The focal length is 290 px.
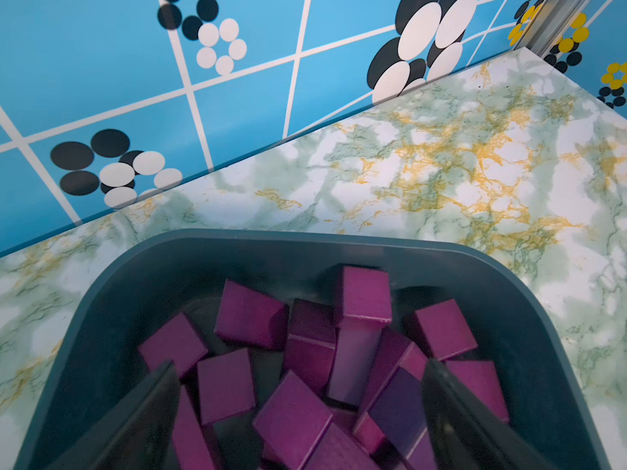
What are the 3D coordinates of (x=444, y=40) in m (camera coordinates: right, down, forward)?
(0.154, -0.218, 0.337)

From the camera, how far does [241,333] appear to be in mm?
171

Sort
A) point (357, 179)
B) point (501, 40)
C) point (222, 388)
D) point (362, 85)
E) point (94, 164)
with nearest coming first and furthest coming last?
1. point (222, 388)
2. point (94, 164)
3. point (357, 179)
4. point (362, 85)
5. point (501, 40)

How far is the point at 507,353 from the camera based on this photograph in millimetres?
188

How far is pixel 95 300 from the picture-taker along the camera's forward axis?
134mm

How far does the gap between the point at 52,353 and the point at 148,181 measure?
0.13m

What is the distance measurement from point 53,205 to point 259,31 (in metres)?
0.20

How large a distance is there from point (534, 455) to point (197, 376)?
155mm

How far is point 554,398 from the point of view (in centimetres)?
16.2

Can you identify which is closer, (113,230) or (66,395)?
(66,395)

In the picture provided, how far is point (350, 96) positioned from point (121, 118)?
0.23 metres

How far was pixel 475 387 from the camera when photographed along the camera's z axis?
0.586 ft

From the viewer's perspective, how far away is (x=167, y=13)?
0.518 ft

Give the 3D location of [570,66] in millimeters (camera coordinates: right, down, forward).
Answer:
(381, -237, 437)

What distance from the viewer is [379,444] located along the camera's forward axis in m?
0.16

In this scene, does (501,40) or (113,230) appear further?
(501,40)

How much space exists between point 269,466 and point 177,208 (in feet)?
0.59

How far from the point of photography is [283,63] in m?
0.23

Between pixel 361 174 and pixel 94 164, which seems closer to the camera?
pixel 94 164

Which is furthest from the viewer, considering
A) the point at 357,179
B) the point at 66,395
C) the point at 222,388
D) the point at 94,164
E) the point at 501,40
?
the point at 501,40

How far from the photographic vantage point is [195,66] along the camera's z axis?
7.56 inches

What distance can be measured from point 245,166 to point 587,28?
51.2cm

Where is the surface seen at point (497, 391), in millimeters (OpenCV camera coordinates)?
(104, 83, 179)
